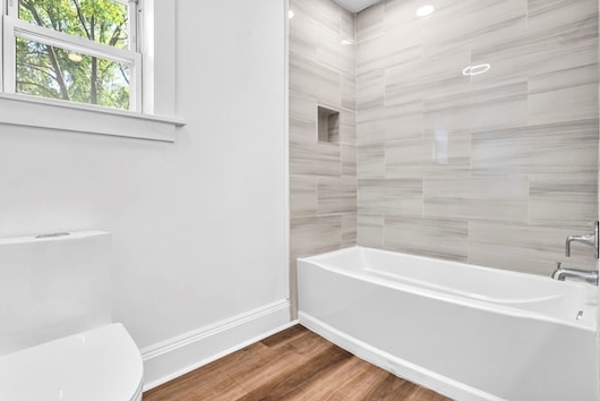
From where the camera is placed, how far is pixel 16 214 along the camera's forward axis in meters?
1.18

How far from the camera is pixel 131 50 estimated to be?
5.25ft

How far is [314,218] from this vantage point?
2.48m

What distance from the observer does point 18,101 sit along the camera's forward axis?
1149 mm

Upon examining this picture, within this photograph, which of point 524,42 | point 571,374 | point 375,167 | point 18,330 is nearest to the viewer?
point 18,330

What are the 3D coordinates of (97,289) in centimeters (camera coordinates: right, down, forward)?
(-88, 38, 127)

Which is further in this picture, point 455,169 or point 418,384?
point 455,169

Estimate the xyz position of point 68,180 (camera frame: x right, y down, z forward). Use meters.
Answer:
(-1.04, -0.09, 1.30)

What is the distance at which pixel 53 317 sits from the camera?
1.15 m

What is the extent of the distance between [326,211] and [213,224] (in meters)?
1.05

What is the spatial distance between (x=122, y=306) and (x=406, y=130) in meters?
2.30

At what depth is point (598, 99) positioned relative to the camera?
180 centimetres

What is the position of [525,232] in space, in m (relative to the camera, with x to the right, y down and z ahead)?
(1.39, 0.20, 2.04)

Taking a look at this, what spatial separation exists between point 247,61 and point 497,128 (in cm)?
170

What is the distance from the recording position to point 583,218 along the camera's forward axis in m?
1.85

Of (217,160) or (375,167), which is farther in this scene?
(375,167)

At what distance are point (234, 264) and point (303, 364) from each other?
718mm

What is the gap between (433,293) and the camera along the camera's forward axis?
5.52ft

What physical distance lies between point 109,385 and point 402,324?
56.0 inches

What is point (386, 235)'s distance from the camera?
2.70 metres

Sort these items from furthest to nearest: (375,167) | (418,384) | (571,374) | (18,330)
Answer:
(375,167)
(418,384)
(571,374)
(18,330)

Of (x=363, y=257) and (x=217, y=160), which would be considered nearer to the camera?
(x=217, y=160)

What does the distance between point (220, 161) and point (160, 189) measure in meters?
0.42
